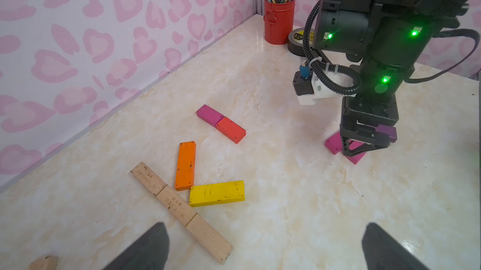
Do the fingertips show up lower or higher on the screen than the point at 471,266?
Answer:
The fingertips are higher in the camera image.
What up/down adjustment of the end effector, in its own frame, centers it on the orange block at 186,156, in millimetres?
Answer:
It's 145 millimetres down.
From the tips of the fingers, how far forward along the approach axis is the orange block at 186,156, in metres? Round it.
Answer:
0.25 metres ahead.
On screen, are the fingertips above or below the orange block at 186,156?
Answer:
The fingertips appear below the orange block at 186,156 in the photo.
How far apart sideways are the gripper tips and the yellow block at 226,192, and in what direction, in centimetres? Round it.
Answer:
My estimate is 6 centimetres left.
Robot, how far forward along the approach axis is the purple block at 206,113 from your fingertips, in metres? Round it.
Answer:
I'd say 0.34 metres.
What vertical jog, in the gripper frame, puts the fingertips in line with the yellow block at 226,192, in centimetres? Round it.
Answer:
Move the gripper 17 centimetres down.
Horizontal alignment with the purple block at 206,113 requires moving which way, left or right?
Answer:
Left, that's it.
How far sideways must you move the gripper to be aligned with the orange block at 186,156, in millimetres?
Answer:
Just about 149 millimetres left.
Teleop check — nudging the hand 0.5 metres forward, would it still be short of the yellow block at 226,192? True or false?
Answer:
False.
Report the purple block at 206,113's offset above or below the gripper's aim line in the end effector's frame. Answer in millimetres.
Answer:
Move 105 millimetres down.
